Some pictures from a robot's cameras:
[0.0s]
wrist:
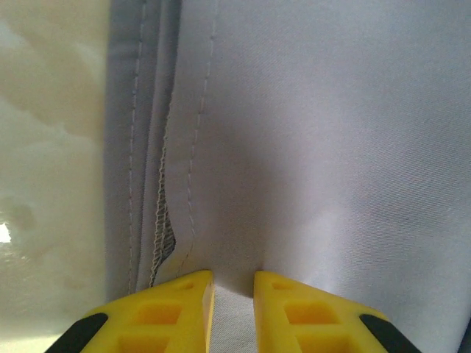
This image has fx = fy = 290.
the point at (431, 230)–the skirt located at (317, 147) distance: 7.9 cm.
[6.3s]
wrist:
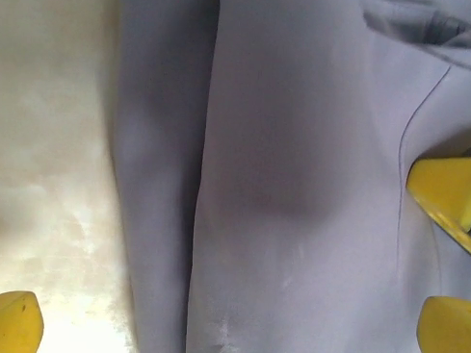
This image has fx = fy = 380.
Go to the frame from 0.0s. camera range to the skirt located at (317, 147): 9.0 cm.
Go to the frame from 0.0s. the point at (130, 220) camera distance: 7.7 cm.
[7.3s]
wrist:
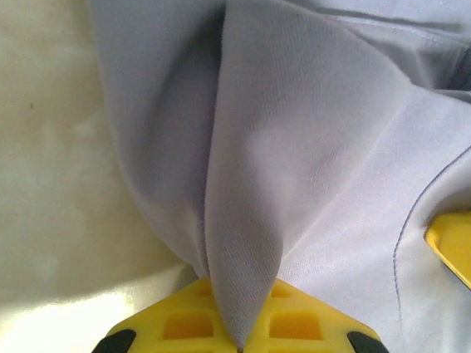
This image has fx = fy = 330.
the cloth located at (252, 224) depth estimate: 7.2 cm.
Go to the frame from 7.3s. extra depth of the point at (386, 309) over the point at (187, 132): 8.7 cm.
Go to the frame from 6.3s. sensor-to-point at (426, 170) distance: 18.9 cm.
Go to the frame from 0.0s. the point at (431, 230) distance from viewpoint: 12.7 cm.
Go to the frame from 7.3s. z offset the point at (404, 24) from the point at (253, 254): 6.6 cm.
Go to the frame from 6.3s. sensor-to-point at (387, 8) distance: 17.7 cm.
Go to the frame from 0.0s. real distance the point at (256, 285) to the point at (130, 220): 4.1 cm.
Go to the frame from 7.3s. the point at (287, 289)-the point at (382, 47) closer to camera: The point at (287, 289).
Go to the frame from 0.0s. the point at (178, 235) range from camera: 8.2 cm.
